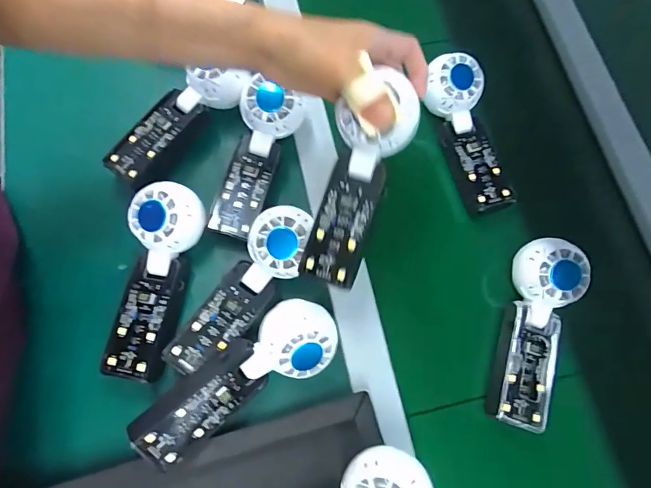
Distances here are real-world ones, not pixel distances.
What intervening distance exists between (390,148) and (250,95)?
15.9cm

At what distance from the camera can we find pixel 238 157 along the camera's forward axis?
402 mm

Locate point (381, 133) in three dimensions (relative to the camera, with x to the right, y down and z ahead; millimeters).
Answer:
(41, -80, 299)

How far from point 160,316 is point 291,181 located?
190 mm

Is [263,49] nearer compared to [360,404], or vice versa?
[263,49]

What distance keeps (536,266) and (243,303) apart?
0.863 ft

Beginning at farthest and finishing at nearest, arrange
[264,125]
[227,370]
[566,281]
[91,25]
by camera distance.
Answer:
[264,125] → [566,281] → [227,370] → [91,25]

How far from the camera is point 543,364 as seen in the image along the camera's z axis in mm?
369

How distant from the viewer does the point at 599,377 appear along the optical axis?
53.8 centimetres

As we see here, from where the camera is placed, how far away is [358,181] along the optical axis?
33.3 centimetres

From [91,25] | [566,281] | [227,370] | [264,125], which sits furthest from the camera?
[264,125]

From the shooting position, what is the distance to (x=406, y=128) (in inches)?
11.87

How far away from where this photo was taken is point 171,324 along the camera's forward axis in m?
0.35

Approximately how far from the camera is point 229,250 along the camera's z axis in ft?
1.33

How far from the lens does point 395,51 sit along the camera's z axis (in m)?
0.31

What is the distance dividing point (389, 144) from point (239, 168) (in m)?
0.16

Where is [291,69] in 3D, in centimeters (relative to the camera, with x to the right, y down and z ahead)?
(-2.4, -12.4, 29.2)

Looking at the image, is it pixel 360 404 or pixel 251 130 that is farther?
pixel 251 130

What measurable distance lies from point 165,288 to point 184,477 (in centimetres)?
15.4

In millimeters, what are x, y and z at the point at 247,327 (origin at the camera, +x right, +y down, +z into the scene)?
(-68, 73, 359)

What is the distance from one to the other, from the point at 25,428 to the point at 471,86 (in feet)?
1.72

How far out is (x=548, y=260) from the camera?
1.195 ft

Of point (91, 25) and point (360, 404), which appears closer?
point (91, 25)
